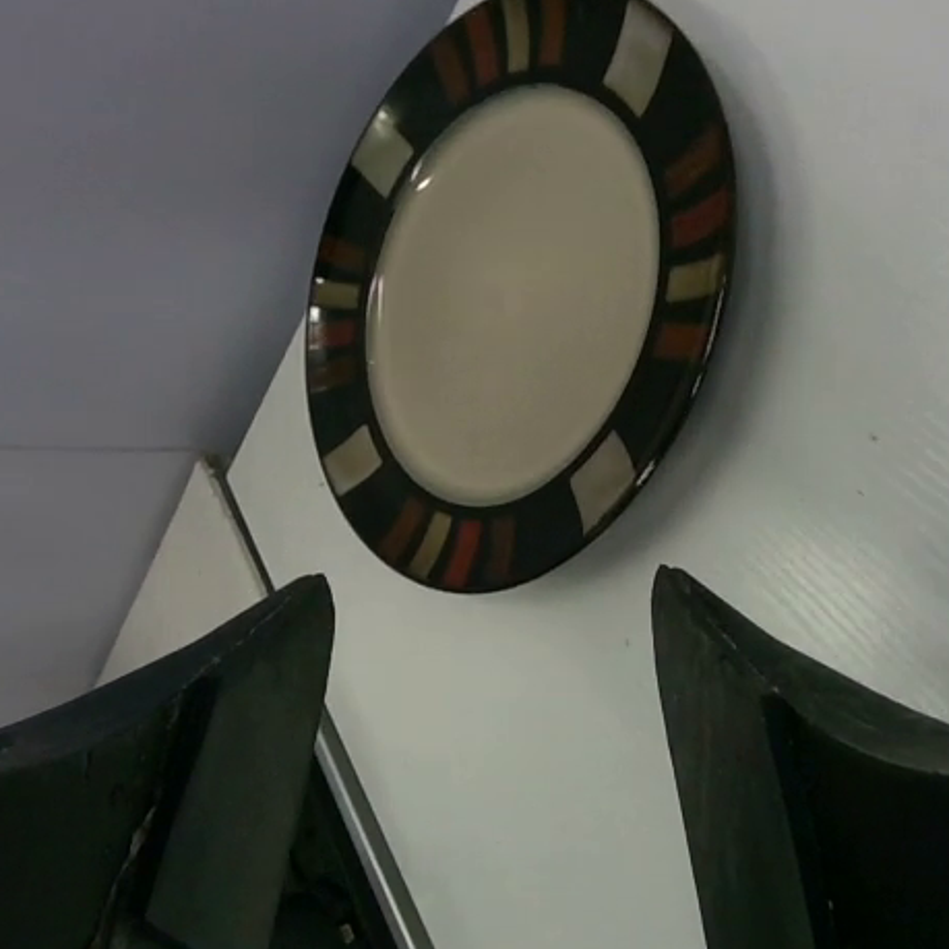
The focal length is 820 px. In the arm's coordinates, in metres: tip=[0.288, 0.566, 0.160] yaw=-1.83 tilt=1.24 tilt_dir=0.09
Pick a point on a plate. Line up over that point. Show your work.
Plate: at (524, 261)
Spot straight below the gripper: (789, 613)
Gap right in the picture ≈ -0.086 m
Gap up in the picture ≈ 0.134 m
Picture right, in the arm's axes = (cos(yaw), sin(yaw)) = (cos(-1.83), sin(-1.83)) = (-0.256, -0.967)
Picture up, in the arm's axes = (-sin(yaw), cos(yaw)) = (0.967, -0.256)
Move = gap right × picture right + gap up × picture up = -0.086 × (-0.256, -0.967) + 0.134 × (0.967, -0.256) = (0.152, 0.049) m
New position = tip + move = (0.288, 0.566) + (0.152, 0.049) = (0.440, 0.615) m
Distance to move = √(0.152² + 0.049²) = 0.160 m
Lined up to begin with (within 0.02 m)? 0.160 ≥ 0.02, so no
